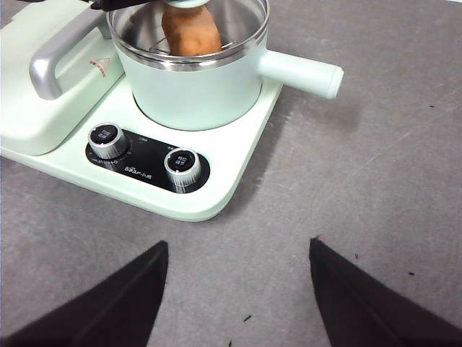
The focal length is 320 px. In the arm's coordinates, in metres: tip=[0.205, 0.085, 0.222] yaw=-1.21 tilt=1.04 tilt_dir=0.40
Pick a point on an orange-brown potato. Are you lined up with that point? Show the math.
Orange-brown potato: at (191, 32)
Where the gripper would land if lowered straight down: below the picture
Error right in the picture ≈ -0.048 m
Error up in the picture ≈ 0.250 m
Picture right, in the arm's axes = (cos(yaw), sin(yaw)) = (cos(-1.21), sin(-1.21)) = (0.353, -0.936)
Picture up, in the arm's axes = (-sin(yaw), cos(yaw)) = (0.936, 0.353)
Move = error right × picture right + error up × picture up = -0.048 × (0.353, -0.936) + 0.250 × (0.936, 0.353) = (0.217, 0.133) m
Target = tip + move = (0.205, 0.085) + (0.217, 0.133) = (0.422, 0.218) m
Distance to move = √(0.217² + 0.133²) = 0.255 m
Lined up (within 0.02 m)? 0.255 ≥ 0.02, so no
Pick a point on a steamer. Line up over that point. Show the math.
Steamer: at (195, 90)
Where the gripper would land if lowered straight down: below the picture
Error right in the picture ≈ -0.045 m
Error up in the picture ≈ 0.198 m
Picture right, in the arm's axes = (cos(yaw), sin(yaw)) = (cos(-1.21), sin(-1.21)) = (0.353, -0.936)
Picture up, in the arm's axes = (-sin(yaw), cos(yaw)) = (0.936, 0.353)
Move = error right × picture right + error up × picture up = -0.045 × (0.353, -0.936) + 0.198 × (0.936, 0.353) = (0.169, 0.112) m
Target = tip + move = (0.205, 0.085) + (0.169, 0.112) = (0.374, 0.197) m
Distance to move = √(0.169² + 0.112²) = 0.203 m
Lined up before moving (within 0.02 m)? 0.203 ≥ 0.02, so no
